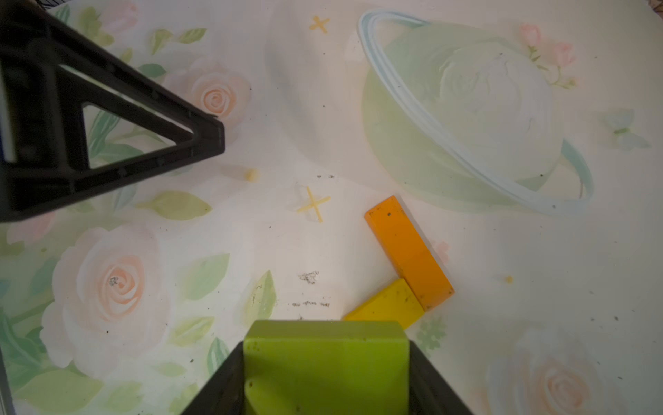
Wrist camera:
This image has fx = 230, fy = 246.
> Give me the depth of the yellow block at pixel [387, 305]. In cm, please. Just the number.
17.7
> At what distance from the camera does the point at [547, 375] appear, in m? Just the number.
0.183
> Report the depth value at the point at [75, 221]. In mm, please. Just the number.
203
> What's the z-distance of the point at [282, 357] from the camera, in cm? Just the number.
8.0
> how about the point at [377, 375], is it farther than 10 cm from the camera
Nope.
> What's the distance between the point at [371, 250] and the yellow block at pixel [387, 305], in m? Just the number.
0.042
